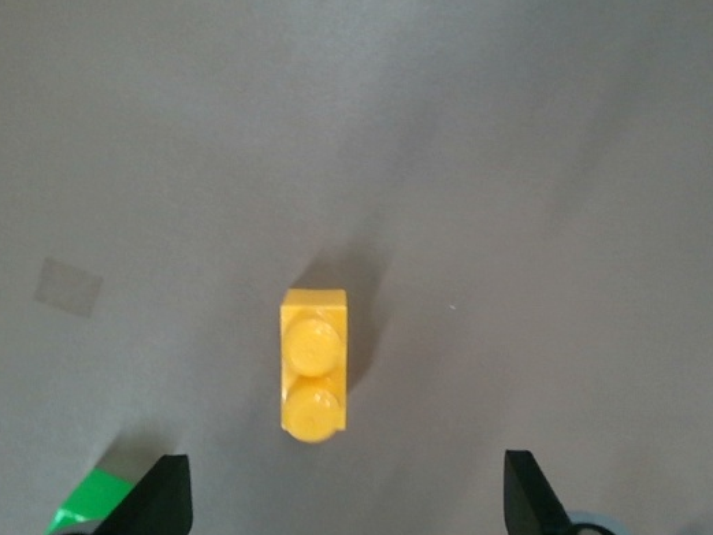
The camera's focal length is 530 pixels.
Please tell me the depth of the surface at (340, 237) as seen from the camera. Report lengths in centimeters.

28.1 cm

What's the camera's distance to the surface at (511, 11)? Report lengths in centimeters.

26.6 cm

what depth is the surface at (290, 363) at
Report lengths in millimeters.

242 mm

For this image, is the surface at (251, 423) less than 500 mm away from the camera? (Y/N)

Y

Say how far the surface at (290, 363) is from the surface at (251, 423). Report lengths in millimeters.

74 mm

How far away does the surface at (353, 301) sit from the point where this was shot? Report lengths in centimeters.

28.7 cm

